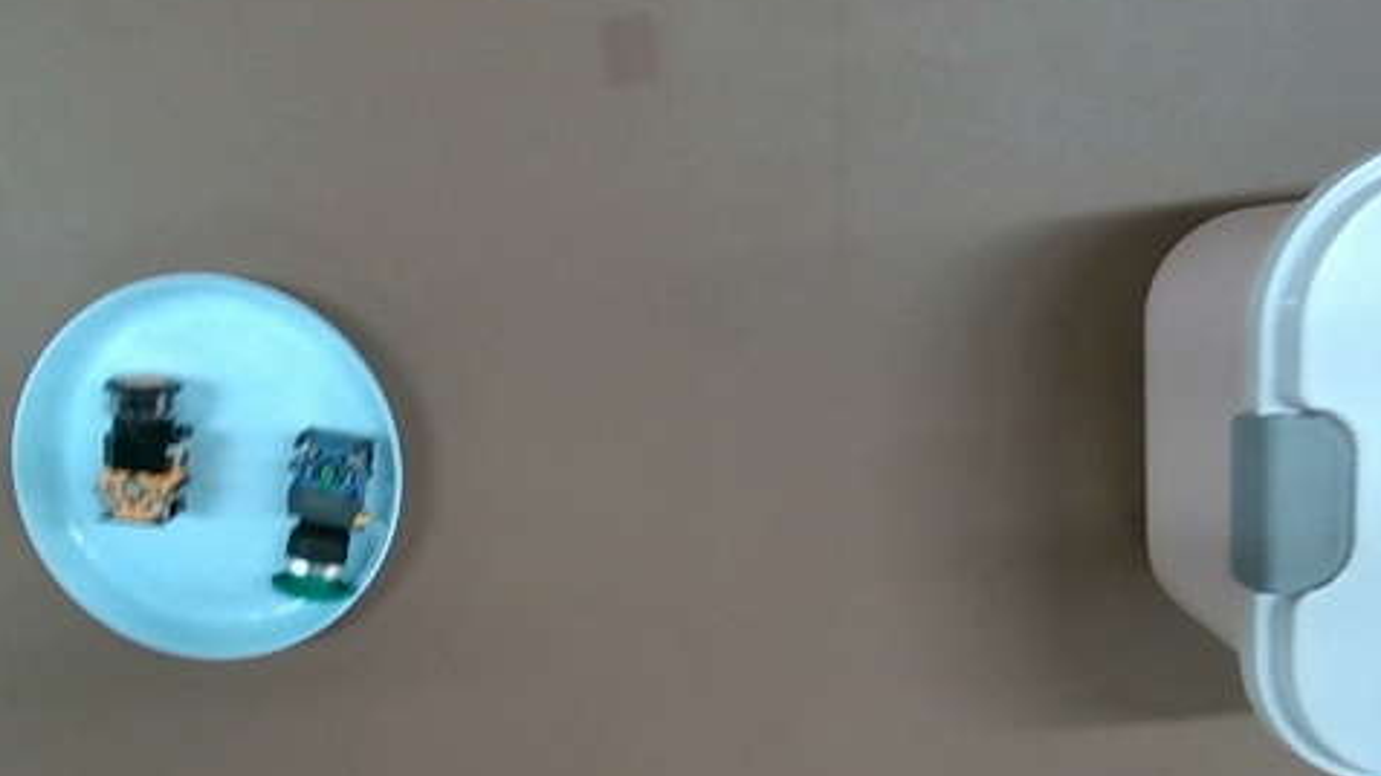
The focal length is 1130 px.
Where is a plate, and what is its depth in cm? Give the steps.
Location: (270, 372)
Edges: (13, 466), (400, 466)
Span in pixels = 400 − 13 = 387 px
True span ≈ 18.5 cm
Distance = focal length × true span ÷ span in pixels = 1130 × 18.5 ÷ 387 = 54.0 cm
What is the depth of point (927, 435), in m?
0.538
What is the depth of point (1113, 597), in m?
0.554
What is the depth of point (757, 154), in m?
0.512
